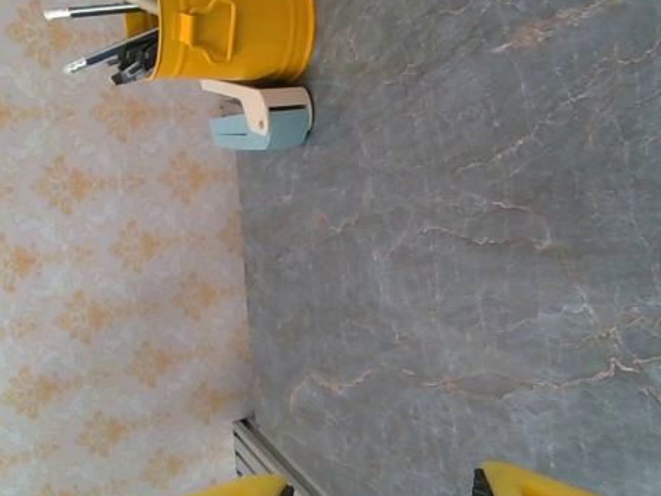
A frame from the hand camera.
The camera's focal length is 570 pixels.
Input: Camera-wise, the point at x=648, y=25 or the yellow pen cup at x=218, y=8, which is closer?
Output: It's the point at x=648, y=25.
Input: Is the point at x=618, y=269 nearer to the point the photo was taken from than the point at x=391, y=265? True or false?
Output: True
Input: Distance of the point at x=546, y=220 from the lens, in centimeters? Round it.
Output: 28 cm or so.
